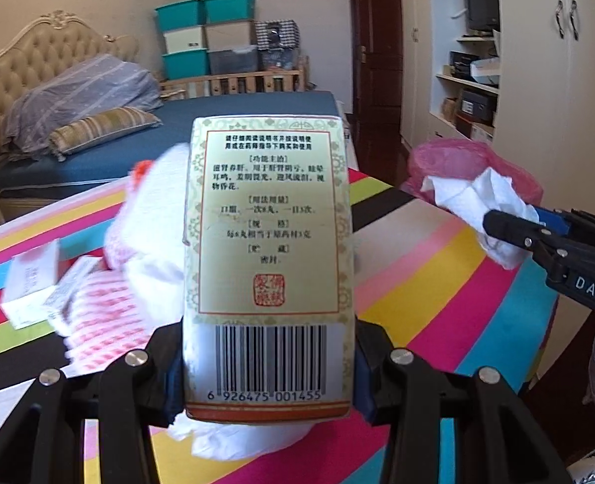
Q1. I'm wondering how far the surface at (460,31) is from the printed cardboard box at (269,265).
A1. Approx. 2435 millimetres

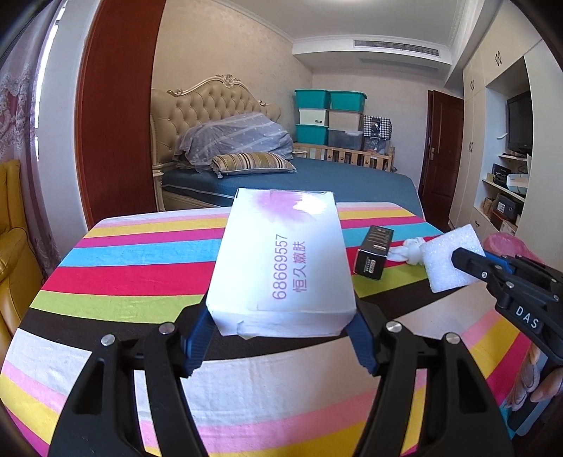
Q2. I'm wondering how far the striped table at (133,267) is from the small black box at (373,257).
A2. Approx. 330 millimetres

